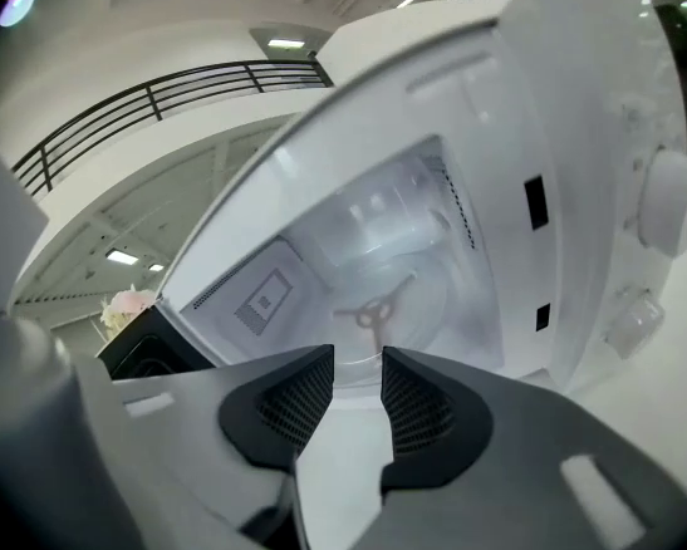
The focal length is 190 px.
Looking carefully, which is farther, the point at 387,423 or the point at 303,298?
the point at 303,298

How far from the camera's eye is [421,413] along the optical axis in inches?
2.60

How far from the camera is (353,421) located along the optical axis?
24.3 centimetres

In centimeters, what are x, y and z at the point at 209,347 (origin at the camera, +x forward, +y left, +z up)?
(20.6, 16.6, -9.0)

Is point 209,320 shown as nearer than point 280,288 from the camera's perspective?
Yes

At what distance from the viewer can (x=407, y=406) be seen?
0.249 ft

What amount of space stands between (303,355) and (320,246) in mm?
356

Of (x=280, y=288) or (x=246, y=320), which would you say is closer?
(x=246, y=320)

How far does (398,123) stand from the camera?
0.06 metres

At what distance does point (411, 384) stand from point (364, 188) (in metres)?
0.34

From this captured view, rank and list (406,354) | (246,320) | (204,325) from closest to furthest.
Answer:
(406,354) < (204,325) < (246,320)

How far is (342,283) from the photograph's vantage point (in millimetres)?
424

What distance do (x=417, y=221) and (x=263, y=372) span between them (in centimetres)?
35.5

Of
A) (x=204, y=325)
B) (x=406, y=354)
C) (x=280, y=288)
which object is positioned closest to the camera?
(x=406, y=354)

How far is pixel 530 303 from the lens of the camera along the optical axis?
84 mm

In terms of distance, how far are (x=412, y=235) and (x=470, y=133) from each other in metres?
0.33

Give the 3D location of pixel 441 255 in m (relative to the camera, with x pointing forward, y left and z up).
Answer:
(0.311, -0.174, 0.033)

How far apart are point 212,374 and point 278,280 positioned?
30.3 centimetres

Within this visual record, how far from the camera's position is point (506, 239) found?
0.07 metres

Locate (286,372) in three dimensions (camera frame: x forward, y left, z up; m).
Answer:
(0.073, 0.023, -0.040)

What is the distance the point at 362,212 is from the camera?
0.37 m

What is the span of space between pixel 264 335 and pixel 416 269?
28.2 centimetres

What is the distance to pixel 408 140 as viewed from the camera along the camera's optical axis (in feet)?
0.21
